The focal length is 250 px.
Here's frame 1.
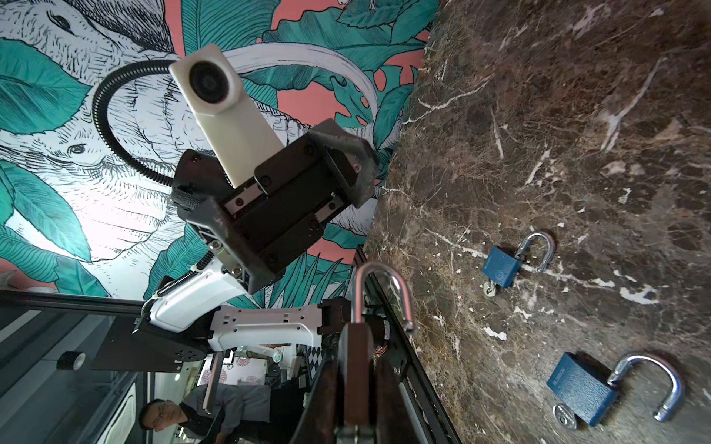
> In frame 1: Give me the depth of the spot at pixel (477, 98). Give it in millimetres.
395mm, roughly.
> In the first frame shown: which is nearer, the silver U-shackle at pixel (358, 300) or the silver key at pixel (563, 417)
The silver U-shackle, it seems.
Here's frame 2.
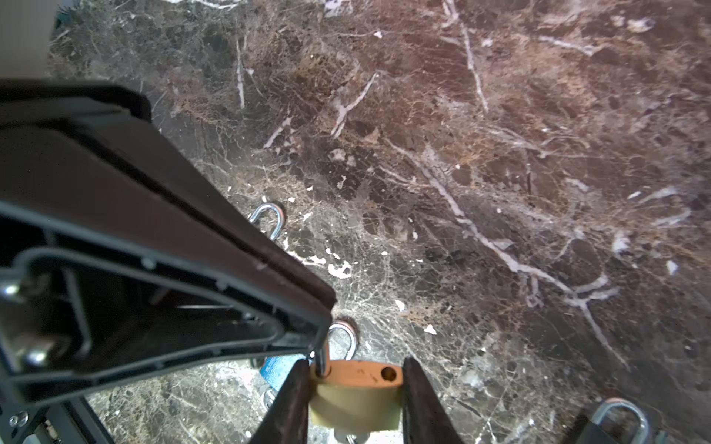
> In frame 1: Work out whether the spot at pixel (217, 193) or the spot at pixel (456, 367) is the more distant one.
The spot at pixel (456, 367) is farther.
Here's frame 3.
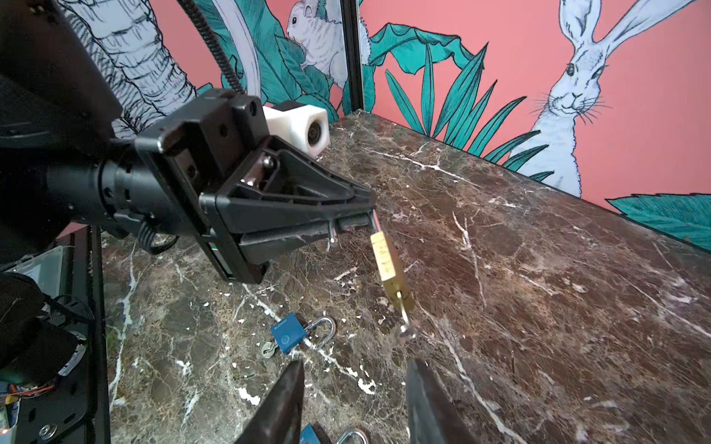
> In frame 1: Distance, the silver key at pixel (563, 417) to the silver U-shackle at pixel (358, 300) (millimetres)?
253mm
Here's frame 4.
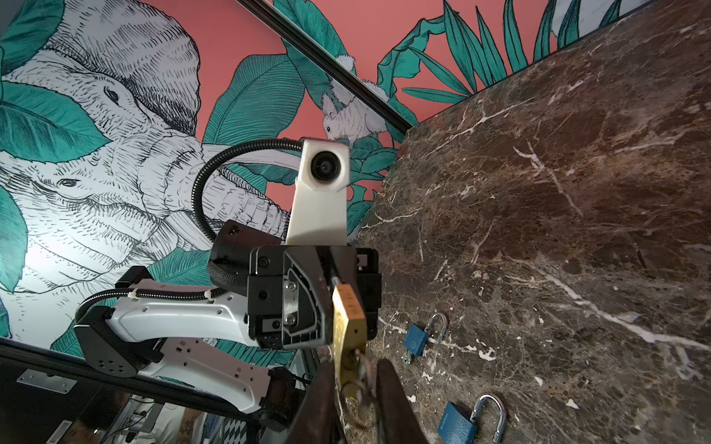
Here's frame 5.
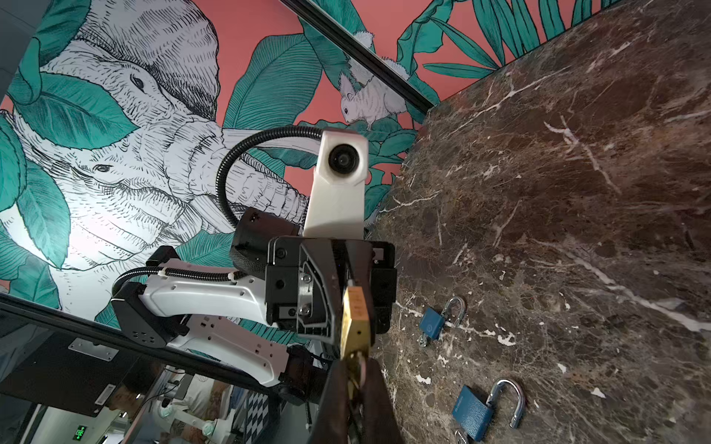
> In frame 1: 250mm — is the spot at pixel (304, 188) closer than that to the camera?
yes
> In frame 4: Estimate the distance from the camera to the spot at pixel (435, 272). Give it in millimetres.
About 426mm.
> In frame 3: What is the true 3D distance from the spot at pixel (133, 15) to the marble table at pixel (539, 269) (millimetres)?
760mm or so.
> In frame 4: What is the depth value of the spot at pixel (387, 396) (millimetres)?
It's 70mm away.
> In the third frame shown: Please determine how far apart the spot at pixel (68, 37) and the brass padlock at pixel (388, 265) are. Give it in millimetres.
I get 189mm.
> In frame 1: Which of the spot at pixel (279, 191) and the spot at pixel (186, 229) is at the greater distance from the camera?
The spot at pixel (186, 229) is deeper.
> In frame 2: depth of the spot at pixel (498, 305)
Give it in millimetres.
Its depth is about 186mm.
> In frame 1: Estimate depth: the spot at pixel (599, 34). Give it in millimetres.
246mm or so.
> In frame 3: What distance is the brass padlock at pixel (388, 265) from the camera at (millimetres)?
It's 114mm away.
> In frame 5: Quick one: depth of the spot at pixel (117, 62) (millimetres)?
Somewhere near 620mm.
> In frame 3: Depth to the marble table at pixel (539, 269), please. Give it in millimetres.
Depth: 352mm.
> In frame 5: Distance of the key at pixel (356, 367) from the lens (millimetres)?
85mm from the camera.
